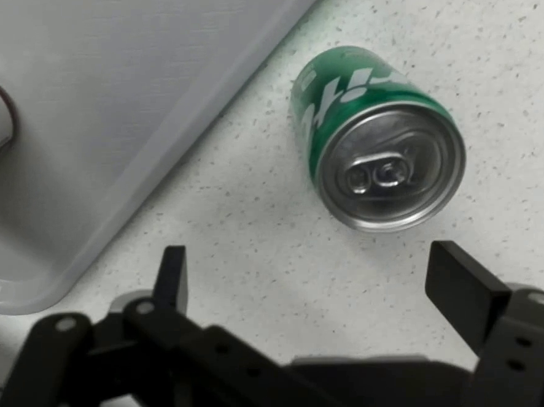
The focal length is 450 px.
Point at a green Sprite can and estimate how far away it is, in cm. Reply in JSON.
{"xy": [379, 133], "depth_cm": 16.0}
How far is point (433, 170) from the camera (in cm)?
16.6
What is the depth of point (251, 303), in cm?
33.7
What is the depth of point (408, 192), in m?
0.170
